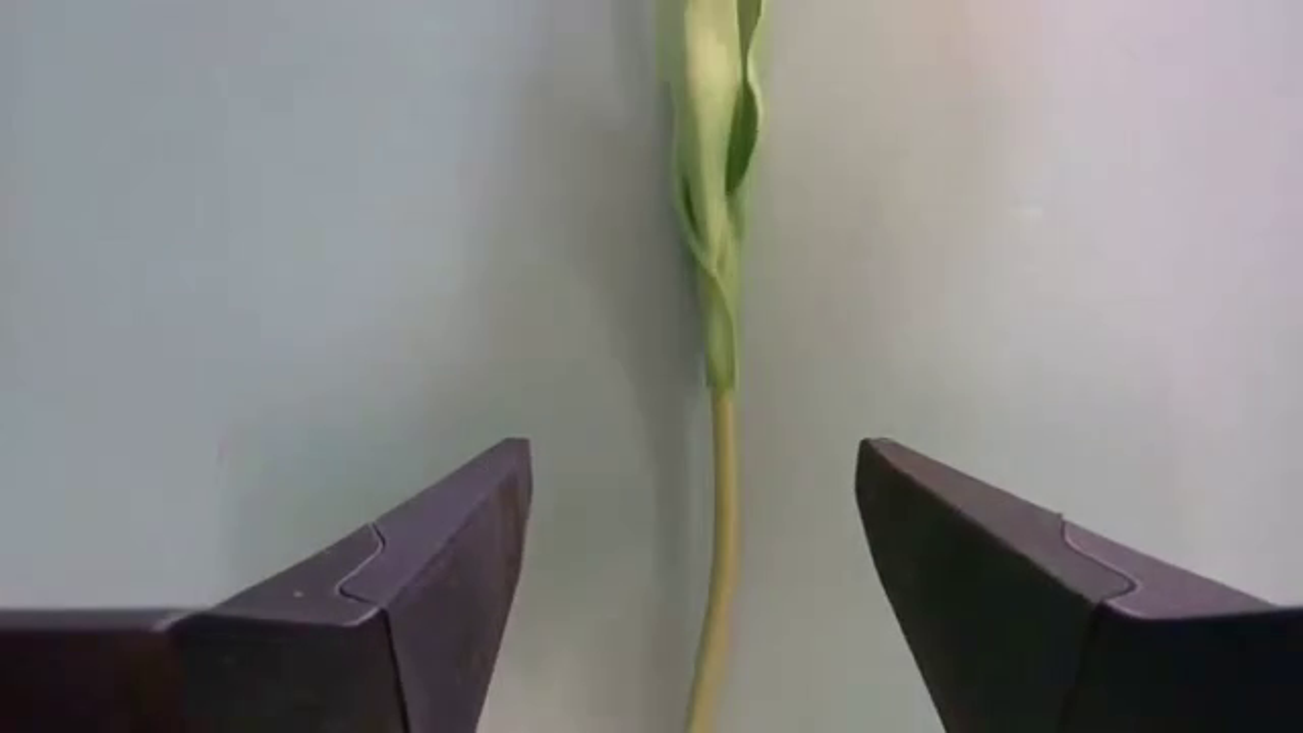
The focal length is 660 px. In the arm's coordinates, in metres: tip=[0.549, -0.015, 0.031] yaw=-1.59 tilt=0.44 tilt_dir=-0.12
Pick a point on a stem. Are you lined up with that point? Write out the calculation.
Stem: at (713, 648)
Going straight down, the gripper lands at: (691, 461)
Error right in the picture ≈ 0.005 m
Error up in the picture ≈ -0.039 m
Picture right, in the arm's axes = (cos(yaw), sin(yaw)) = (cos(-1.59), sin(-1.59)) = (-0.019, -1.000)
Picture up, in the arm's axes = (-sin(yaw), cos(yaw)) = (1.000, -0.019)
Move = error right × picture right + error up × picture up = 0.005 × (-0.019, -1.000) + (-0.039) × (1.000, -0.019) = (-0.039, -0.004) m
New position = tip + move = (0.549, -0.015) + (-0.039, -0.004) = (0.510, -0.019) m
Length of the move = √((-0.039)² + (-0.004)²) = 0.039 m
Lined up (within 0.02 m)? 0.039 ≥ 0.02, so no
